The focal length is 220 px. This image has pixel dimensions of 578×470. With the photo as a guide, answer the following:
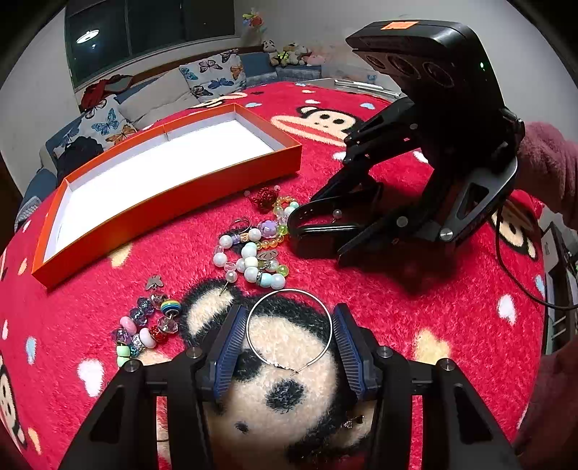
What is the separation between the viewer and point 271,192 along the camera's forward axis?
0.19 metres

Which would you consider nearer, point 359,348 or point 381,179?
point 359,348

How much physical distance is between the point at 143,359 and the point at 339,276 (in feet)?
0.46

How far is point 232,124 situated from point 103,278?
0.28m

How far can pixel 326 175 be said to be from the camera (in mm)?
219

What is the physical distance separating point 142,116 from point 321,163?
5.522 ft

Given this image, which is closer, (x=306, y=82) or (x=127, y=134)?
(x=306, y=82)

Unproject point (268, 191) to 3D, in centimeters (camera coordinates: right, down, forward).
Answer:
(-1.8, -5.1, 18.5)

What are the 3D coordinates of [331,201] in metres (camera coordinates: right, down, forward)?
(0.033, -0.040, 0.174)

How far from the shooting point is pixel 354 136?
0.550ft

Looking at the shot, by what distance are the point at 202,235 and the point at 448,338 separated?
197mm

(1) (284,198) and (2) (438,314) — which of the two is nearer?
(2) (438,314)

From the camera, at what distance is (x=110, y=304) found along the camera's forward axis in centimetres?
12.4

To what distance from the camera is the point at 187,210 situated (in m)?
0.18

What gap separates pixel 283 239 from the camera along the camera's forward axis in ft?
0.53

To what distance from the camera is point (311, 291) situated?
13.7cm

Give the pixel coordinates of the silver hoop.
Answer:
(289, 329)

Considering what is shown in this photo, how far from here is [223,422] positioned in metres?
0.09
